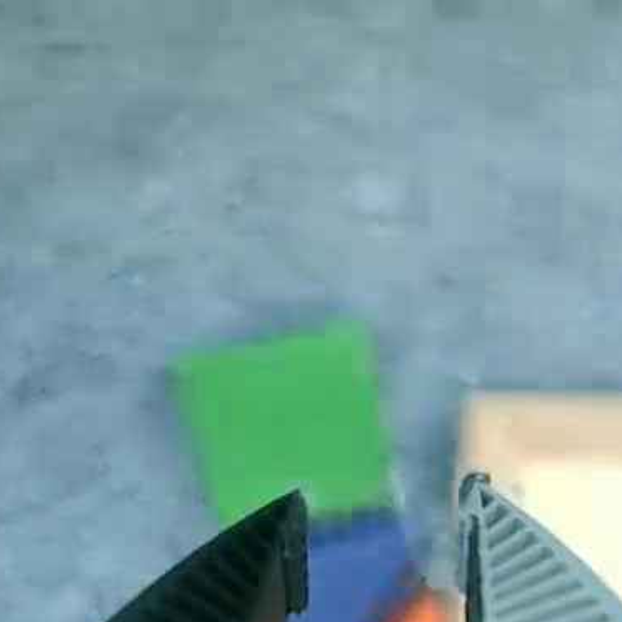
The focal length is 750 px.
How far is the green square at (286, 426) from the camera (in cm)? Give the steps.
True span ≈ 3.5 cm
Opposite edges: (197, 442), (379, 410)
Span in the image = sqrt((379 - 197)^2 + (442 - 410)^2) = 185 px
Depth = focal length * true span / span in the image = 750 * 3.5 / 185 = 14.2 cm
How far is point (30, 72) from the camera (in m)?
0.130
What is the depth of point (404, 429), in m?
0.147
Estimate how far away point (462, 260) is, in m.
0.137
